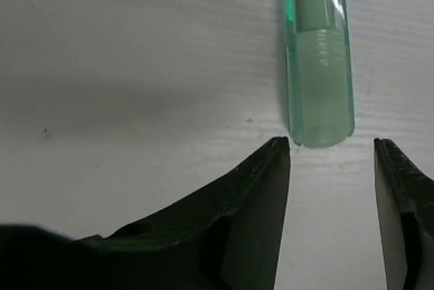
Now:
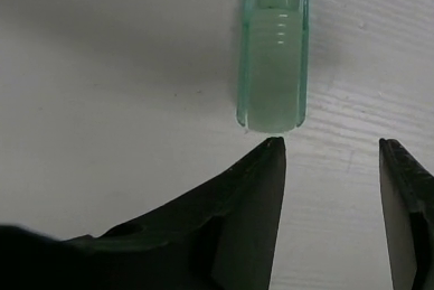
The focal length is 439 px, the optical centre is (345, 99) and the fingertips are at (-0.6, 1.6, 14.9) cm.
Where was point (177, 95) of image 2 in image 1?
[230, 128]
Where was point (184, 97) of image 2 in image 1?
[236, 129]
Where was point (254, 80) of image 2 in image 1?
[305, 100]
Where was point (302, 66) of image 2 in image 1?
[348, 79]
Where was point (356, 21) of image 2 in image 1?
[385, 28]
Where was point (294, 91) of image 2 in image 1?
[342, 104]
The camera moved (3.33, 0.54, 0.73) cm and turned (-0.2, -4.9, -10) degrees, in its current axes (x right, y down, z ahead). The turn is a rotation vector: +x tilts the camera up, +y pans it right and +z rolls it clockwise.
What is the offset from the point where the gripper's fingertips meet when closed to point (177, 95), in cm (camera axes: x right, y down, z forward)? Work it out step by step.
In image 1: (230, 128)
Lens distortion: small
Corrected for the turn = (230, 128) rotated by (0.2, 4.9, 10) degrees = (266, 109)
Disparity in x = 266 - 177 = 89 px
Pixels from centre = 266 - 345 = -79 px
Depth = (focal length * move right - pixels from centre * move ahead) / disparity = (439 * 3.33 - (-79) * 0.73) / 89 = (1461.87 - (-57.67)) / 89 = 1519.54 / 89 = 17.1 cm
Right of the camera = (x - centre x) * depth / focal length = (177 - 345) * 17.1 / 439 = -6.5 cm
Down from the camera = (y - centre y) * depth / focal length = (95 - 99) * 17.1 / 439 = -0.2 cm
Offset = (right, down, depth) - fingertips = (-6.5, -0.2, 17.1) - (-0.6, 1.6, 14.9) = (-5.9, -1.8, 2.2) cm
Between the fingers? no
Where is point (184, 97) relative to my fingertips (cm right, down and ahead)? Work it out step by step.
In image 1: (236, 129)
Lens distortion: small
Corrected for the turn = (236, 129) rotated by (0.2, 4.9, 10) degrees = (272, 111)
Disparity in x = 272 - 184 = 88 px
Pixels from centre = 272 - 345 = -73 px
Depth = (focal length * move right - pixels from centre * move ahead) / disparity = (439 * 3.33 - (-73) * 0.73) / 88 = (1461.87 - (-53.29)) / 88 = 1515.16 / 88 = 17.2 cm
Right of the camera = (x - centre x) * depth / focal length = (184 - 345) * 17.2 / 439 = -6.3 cm
Down from the camera = (y - centre y) * depth / focal length = (97 - 99) * 17.2 / 439 = -0.1 cm
Offset = (right, down, depth) - fingertips = (-6.3, -0.1, 17.2) - (-0.6, 1.6, 14.9) = (-5.7, -1.7, 2.3) cm
Between the fingers? no
